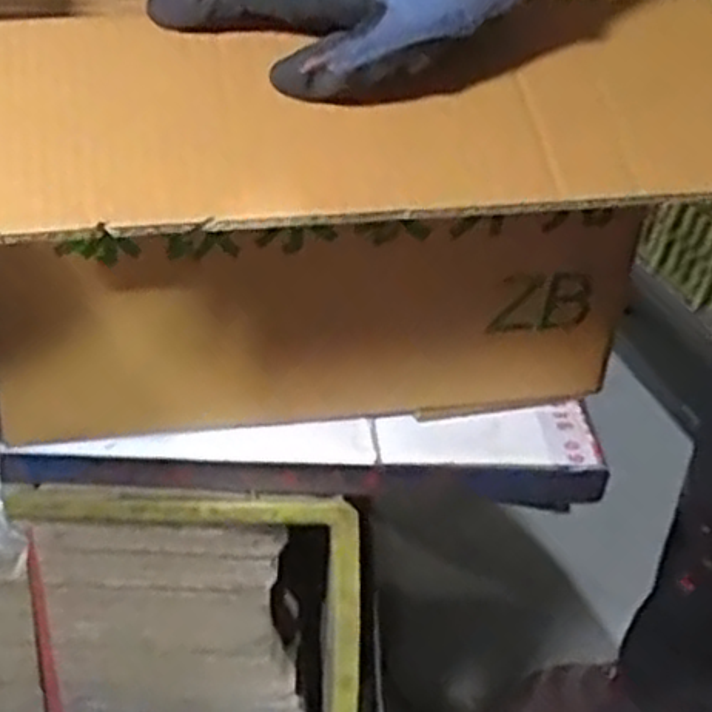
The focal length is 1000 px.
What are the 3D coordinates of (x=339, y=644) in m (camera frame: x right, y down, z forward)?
(-0.014, 0.208, 0.732)

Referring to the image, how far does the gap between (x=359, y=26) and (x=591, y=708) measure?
33.87 inches

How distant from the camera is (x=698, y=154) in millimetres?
483

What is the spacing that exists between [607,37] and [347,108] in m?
0.145

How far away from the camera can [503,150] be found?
466mm

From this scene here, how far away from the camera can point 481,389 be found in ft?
2.254

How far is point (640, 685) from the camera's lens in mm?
1066

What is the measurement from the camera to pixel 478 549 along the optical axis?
4.577 feet

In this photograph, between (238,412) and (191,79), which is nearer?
(191,79)

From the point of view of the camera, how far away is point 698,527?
2.639 feet

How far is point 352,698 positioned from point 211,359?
310mm

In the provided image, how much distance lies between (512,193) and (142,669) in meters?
0.522

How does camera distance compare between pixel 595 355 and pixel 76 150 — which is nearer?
pixel 76 150

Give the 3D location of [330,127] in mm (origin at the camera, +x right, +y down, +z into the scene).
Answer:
(-13, -106, 461)

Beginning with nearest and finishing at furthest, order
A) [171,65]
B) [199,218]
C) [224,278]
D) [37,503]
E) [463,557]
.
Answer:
[199,218], [171,65], [224,278], [37,503], [463,557]

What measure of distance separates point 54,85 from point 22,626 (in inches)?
18.75

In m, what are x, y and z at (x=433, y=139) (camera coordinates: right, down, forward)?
(0.035, -0.101, 0.467)

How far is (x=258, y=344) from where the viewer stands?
24.08 inches

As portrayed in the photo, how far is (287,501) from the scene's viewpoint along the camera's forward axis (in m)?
0.650

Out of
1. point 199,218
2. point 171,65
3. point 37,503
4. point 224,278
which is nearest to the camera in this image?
point 199,218

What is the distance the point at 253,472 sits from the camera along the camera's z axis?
64.9cm

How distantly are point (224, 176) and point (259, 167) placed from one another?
0.017 metres

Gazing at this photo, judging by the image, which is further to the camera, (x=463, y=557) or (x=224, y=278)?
(x=463, y=557)
